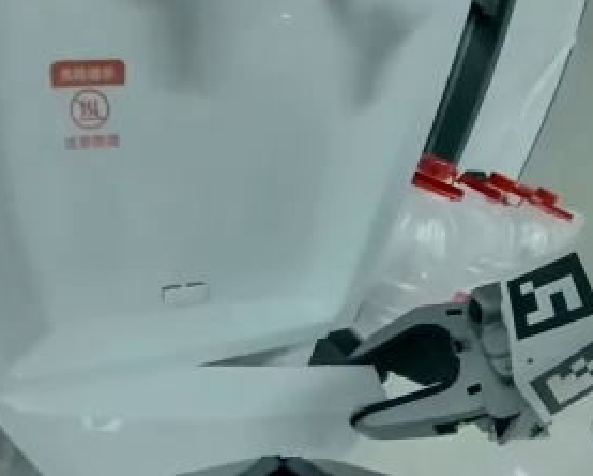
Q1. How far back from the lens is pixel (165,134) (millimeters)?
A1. 164

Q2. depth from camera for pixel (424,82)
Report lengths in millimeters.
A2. 191

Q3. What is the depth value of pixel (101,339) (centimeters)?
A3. 18.4

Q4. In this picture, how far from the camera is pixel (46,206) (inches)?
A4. 5.8

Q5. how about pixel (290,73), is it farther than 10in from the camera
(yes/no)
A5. No

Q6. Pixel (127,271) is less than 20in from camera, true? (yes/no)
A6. Yes

